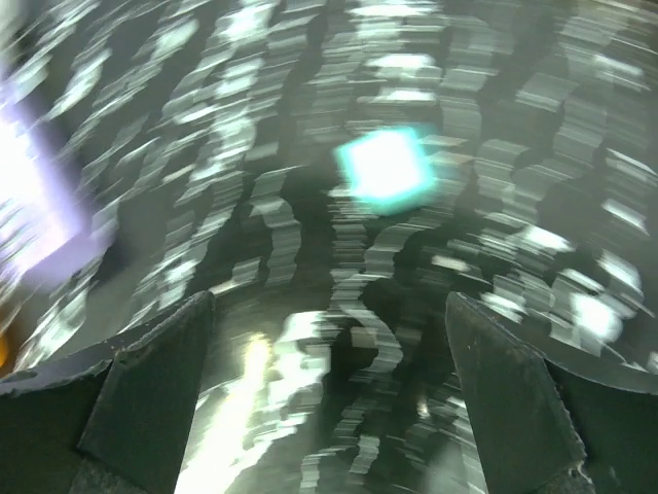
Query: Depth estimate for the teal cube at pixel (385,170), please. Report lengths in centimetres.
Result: I'd estimate 22.7 cm.
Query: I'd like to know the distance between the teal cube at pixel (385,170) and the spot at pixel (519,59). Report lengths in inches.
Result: I get 5.3 in.
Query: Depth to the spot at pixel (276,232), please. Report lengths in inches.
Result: The spot at pixel (276,232) sits about 10.0 in away.
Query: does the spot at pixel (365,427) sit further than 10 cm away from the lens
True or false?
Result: true
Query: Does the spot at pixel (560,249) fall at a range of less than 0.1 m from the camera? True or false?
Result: false
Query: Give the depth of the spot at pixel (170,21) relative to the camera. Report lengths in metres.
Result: Maybe 0.324 m.
